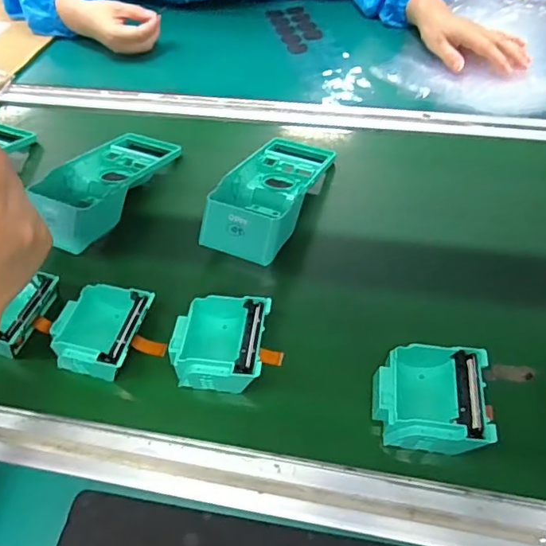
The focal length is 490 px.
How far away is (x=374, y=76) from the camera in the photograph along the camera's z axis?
0.68 metres

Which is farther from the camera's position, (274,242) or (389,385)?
(274,242)

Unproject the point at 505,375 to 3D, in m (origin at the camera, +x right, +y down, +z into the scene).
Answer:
(0.193, 0.085, 0.410)

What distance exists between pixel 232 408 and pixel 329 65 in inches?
19.78

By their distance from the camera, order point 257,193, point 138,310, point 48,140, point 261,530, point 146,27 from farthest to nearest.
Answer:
point 146,27, point 48,140, point 257,193, point 138,310, point 261,530

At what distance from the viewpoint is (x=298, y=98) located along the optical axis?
0.66 m

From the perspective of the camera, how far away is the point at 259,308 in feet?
1.37

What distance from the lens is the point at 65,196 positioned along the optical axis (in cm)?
53.9

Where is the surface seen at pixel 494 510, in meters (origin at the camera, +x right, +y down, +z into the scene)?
(0.157, 0.168, 0.350)

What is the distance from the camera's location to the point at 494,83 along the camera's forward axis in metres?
0.62

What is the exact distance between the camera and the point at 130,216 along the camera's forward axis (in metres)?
0.55

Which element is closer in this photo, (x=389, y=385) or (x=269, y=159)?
(x=389, y=385)

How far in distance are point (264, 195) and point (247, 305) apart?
14.6 cm

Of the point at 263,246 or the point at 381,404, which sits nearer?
the point at 381,404

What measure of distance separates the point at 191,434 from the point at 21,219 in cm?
22.5

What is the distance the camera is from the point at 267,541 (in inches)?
13.14

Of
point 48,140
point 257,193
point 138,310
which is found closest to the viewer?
point 138,310

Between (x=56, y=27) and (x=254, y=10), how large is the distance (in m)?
0.31

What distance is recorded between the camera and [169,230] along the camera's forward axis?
54.7cm

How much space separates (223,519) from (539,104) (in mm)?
582

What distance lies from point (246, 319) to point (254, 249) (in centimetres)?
7.3

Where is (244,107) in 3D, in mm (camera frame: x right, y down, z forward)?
(-37, -214, 636)

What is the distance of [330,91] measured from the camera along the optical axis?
0.66 meters
